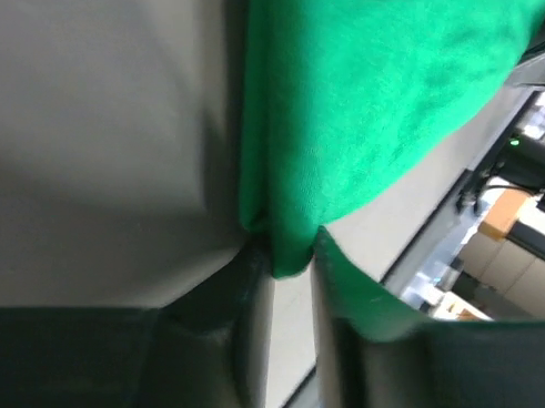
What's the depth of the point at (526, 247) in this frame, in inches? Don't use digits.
One hundred fifty inches
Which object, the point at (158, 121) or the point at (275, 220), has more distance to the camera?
The point at (275, 220)
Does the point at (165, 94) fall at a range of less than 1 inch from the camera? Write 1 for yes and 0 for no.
0
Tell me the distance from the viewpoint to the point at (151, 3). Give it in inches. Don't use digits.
Three inches
